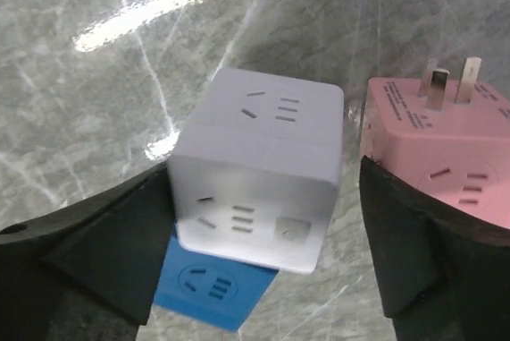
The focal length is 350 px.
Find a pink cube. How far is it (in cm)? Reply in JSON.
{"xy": [454, 153], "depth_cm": 13.0}
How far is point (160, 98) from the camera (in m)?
0.198
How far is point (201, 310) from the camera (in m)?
0.191
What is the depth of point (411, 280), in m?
0.088
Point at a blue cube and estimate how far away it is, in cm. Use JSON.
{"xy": [212, 287], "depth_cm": 18.0}
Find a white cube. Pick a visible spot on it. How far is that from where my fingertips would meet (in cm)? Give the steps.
Where the fingertips would meet: pixel (268, 168), depth ~ 14.9 cm
White cube: pixel (257, 171), depth ~ 11.5 cm
Ahead = object depth - fingertip depth = 11.5 - 14.9 = -3.4 cm
Right of the fingertips ~ -0.2 cm
Down from the fingertips ~ -0.3 cm
Distance = sqrt(ahead**2 + right**2 + down**2) = sqrt((-3.4)**2 + (-0.2)**2 + (-0.3)**2) = 3.4 cm
